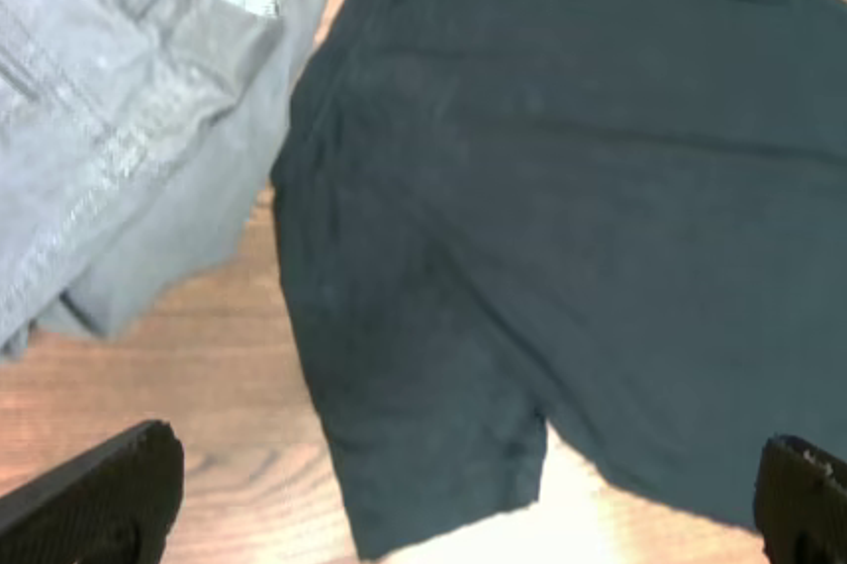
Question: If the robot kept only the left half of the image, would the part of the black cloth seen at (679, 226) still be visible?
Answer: No

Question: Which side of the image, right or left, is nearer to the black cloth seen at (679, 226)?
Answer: Right

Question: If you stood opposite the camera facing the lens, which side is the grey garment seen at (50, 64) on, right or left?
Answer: Right

